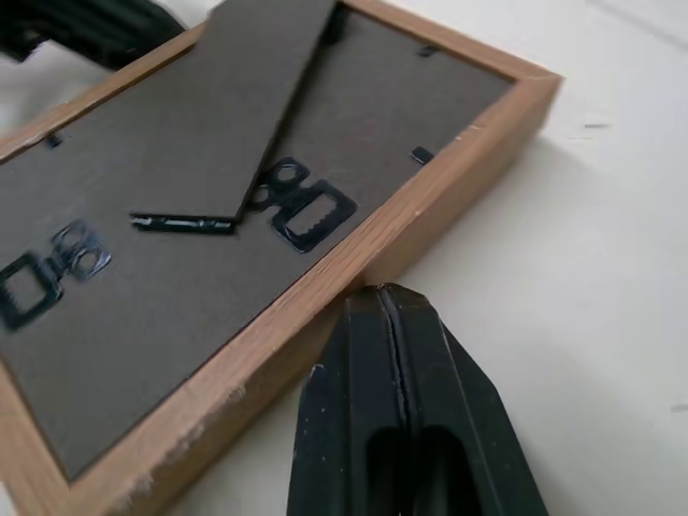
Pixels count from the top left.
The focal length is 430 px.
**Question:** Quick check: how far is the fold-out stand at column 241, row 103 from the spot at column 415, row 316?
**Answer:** 88 mm.

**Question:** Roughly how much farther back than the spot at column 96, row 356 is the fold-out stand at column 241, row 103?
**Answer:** 35 mm.

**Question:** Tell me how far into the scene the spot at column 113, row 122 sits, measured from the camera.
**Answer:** 137 mm.

